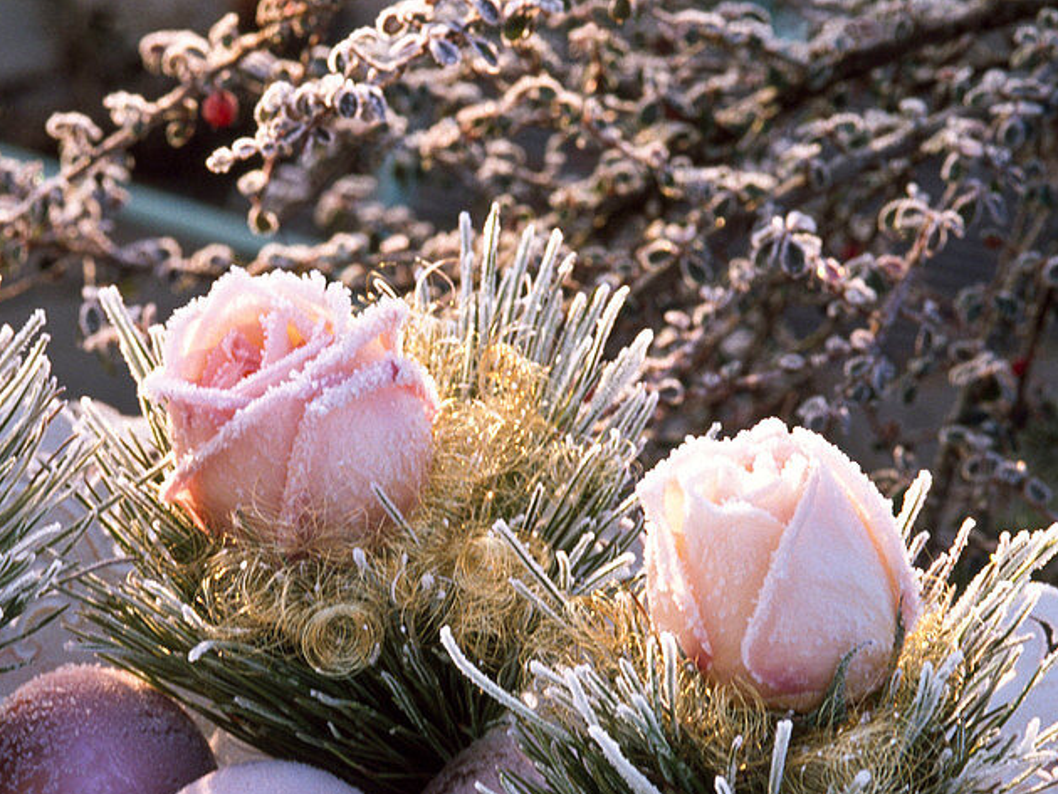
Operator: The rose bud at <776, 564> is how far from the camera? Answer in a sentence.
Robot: The estimated depth of the rose bud at <776, 564> from the camera is 0.507 m.
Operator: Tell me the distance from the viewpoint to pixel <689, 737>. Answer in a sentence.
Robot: The range from the camera to pixel <689, 737> is 0.524 m.
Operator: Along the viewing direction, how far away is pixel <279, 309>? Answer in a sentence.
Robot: The scene depth at pixel <279, 309> is 0.570 m.
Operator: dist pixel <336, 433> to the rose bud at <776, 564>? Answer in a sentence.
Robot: Between pixel <336, 433> and the rose bud at <776, 564>, the distance is 0.107 m.
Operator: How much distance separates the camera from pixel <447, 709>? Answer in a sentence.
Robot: The camera sees pixel <447, 709> at a depth of 0.593 m.
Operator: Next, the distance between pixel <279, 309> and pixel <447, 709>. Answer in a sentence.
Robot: Measured point to point, pixel <279, 309> and pixel <447, 709> are 0.102 m apart.
